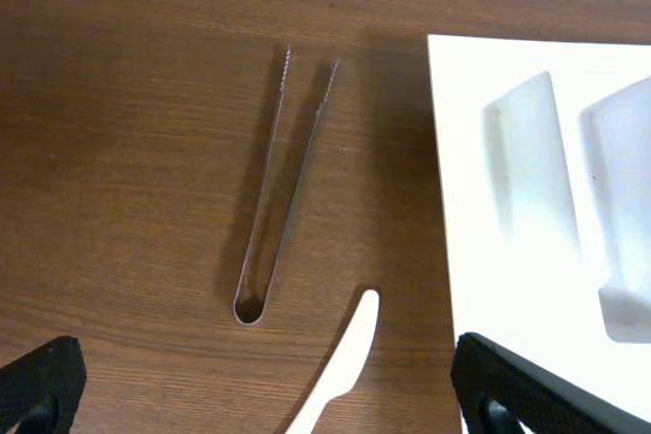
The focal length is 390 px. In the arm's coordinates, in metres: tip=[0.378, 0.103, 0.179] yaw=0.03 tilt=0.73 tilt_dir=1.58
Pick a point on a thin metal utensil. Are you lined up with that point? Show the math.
Thin metal utensil: pixel (247, 305)
Where the gripper would land if lowered straight down: (262, 337)
Error right in the image ≈ -0.011 m
Error up in the image ≈ 0.022 m
Image right, in the arm's axes = (cos(yaw), sin(yaw)) = (cos(0.03), sin(0.03)) = (1.000, 0.030)
Image up, in the arm's axes = (-sin(yaw), cos(yaw)) = (-0.030, 1.000)
Move = error right * image right + error up * image up = -0.011 * (1.000, 0.030) + 0.022 * (-0.030, 1.000) = (-0.012, 0.022) m
Target = tip + move = (0.378, 0.103) + (-0.012, 0.022) = (0.366, 0.125) m
Distance to move = sqrt((-0.012)^2 + 0.022^2) = 0.025 m
Lined up (within 0.02 m)? 0.025 >= 0.02, so no
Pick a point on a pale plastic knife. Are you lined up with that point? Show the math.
Pale plastic knife: pixel (335, 383)
Where the gripper would land if lowered straight down: (262, 337)
Error right in the image ≈ 0.051 m
Error up in the image ≈ -0.031 m
Image right, in the arm's axes = (cos(yaw), sin(yaw)) = (cos(0.03), sin(0.03)) = (1.000, 0.030)
Image up, in the arm's axes = (-sin(yaw), cos(yaw)) = (-0.030, 1.000)
Move = error right * image right + error up * image up = 0.051 * (1.000, 0.030) + (-0.031) * (-0.030, 1.000) = (0.052, -0.029) m
Target = tip + move = (0.378, 0.103) + (0.052, -0.029) = (0.430, 0.074) m
Distance to move = sqrt(0.052^2 + (-0.029)^2) = 0.060 m
Lined up (within 0.02 m)? 0.060 >= 0.02, so no
